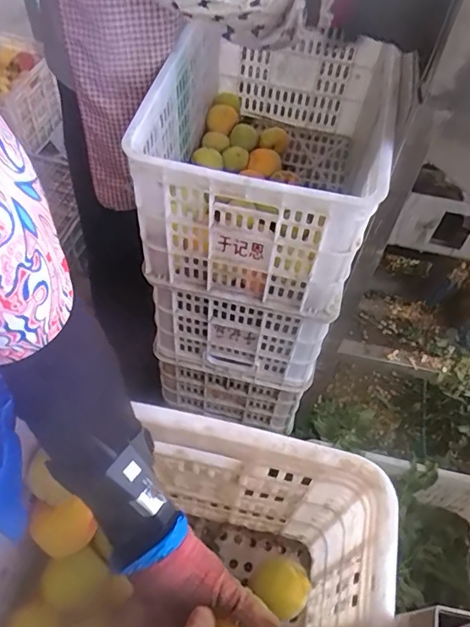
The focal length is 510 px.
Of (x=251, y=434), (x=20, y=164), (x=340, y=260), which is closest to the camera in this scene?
(x=20, y=164)

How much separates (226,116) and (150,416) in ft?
2.54

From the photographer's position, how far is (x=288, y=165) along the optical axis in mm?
1045

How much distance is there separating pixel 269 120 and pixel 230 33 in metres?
0.41

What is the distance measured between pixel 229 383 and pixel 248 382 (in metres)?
0.05

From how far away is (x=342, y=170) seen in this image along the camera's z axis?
1024mm

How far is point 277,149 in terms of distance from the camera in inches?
41.89

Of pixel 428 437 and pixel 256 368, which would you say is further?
pixel 428 437

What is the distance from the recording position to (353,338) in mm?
1149

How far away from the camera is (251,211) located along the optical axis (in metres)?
0.69

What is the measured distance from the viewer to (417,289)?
3.884ft

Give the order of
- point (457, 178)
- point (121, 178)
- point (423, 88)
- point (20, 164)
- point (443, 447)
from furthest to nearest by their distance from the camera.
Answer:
point (443, 447)
point (121, 178)
point (457, 178)
point (423, 88)
point (20, 164)

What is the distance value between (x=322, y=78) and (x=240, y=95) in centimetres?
18.4

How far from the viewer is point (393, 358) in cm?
110.4

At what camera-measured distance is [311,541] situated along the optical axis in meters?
0.61

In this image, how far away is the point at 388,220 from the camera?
0.81m

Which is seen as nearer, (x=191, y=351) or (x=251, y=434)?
(x=251, y=434)

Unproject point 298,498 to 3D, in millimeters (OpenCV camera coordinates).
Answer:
(66, 193, 533)

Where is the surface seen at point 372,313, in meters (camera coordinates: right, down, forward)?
(0.334, 0.000, 1.246)

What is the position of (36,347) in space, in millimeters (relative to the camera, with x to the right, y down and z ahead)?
(-128, 22, 331)

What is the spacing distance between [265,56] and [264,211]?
0.54m

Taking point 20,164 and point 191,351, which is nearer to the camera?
point 20,164

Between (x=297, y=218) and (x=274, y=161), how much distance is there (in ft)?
1.39
